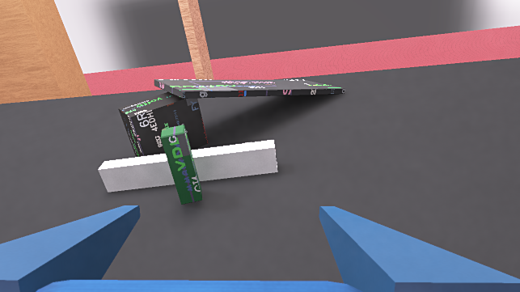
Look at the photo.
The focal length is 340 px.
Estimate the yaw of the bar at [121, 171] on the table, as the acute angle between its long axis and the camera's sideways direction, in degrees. 0°.
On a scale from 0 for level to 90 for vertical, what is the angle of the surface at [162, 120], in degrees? 90°.
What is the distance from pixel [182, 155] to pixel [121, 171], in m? 0.076 m.
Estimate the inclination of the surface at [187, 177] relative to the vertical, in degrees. 0°.
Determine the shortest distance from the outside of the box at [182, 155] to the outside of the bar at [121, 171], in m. 0.014 m.
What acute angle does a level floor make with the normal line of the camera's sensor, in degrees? 26°.
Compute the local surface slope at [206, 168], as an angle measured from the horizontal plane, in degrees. 90°.
